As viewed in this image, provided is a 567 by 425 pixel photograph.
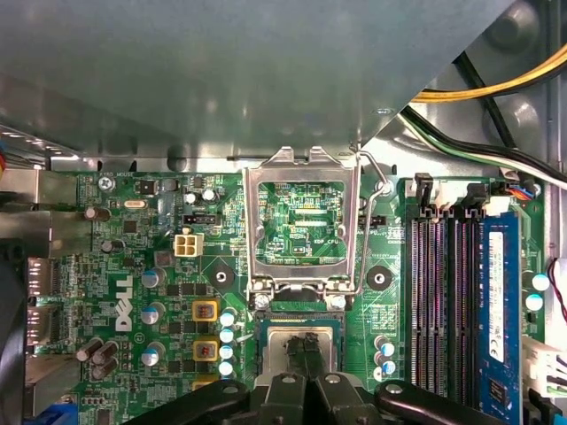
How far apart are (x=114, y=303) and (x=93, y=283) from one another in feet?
0.05

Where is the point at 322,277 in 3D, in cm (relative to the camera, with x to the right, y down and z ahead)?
(1.8, 2.8, 16.2)

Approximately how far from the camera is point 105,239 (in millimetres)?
167

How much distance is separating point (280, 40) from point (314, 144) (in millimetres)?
83

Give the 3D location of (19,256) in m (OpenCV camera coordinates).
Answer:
(-0.085, 0.013, 0.112)

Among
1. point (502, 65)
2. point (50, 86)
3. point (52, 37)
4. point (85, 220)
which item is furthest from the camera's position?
point (502, 65)

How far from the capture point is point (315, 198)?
0.17m

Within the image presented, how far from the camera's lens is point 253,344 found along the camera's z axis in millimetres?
165

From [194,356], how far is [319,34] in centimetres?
14.4

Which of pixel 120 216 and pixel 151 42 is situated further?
pixel 120 216

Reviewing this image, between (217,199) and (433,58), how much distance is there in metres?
0.12

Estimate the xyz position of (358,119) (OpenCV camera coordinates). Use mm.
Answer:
(23, -31, 110)

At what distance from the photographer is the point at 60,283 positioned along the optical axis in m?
0.17

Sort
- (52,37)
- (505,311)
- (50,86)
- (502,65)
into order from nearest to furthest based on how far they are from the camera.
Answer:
(52,37) → (50,86) → (505,311) → (502,65)

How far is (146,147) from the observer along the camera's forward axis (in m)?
0.15

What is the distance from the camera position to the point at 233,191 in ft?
0.55

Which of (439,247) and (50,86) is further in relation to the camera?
(439,247)

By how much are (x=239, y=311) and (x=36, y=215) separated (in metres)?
0.09

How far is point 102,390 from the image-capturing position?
165 mm

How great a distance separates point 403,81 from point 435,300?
0.385ft

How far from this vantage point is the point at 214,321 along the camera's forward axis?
16.4 centimetres

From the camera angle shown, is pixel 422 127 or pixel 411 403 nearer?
pixel 411 403

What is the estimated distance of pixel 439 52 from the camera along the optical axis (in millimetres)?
66
